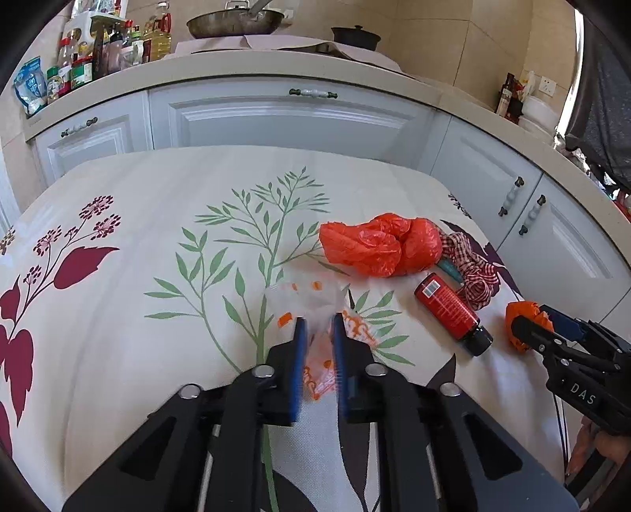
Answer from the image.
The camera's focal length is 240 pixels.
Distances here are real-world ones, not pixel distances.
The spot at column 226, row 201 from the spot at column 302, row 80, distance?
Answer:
about 42.7 cm
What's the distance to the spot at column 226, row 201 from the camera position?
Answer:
about 23.0 cm
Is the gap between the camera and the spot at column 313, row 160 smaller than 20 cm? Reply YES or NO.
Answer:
NO
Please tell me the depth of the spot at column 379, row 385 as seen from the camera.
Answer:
about 7.1 cm
